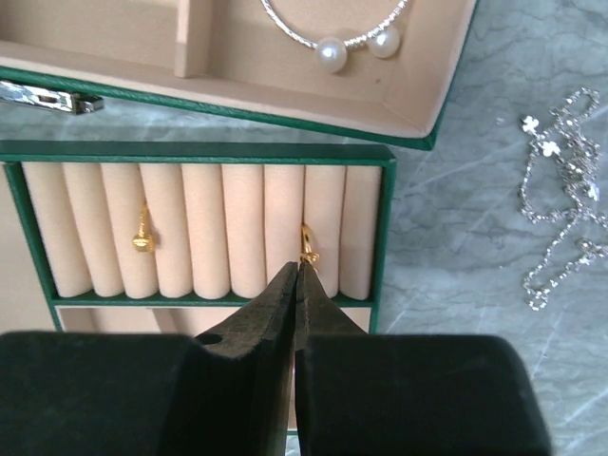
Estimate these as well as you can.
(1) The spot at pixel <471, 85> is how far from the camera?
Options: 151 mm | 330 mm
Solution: 151 mm
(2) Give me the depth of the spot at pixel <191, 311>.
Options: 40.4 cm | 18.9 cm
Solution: 18.9 cm
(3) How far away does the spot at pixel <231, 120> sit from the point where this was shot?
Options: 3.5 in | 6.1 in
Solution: 6.1 in
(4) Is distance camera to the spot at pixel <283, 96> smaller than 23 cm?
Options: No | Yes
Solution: Yes
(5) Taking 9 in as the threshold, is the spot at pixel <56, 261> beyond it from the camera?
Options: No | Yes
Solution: No
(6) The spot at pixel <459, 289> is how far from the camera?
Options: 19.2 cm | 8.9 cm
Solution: 19.2 cm
